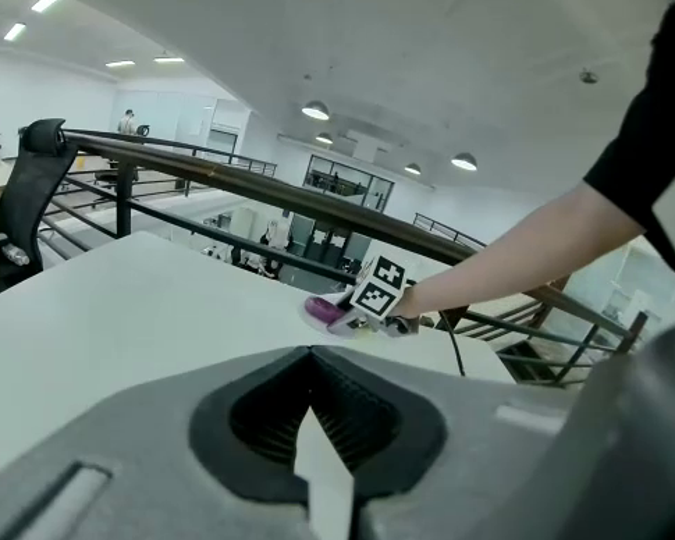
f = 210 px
pixel of the eggplant - (320, 306)
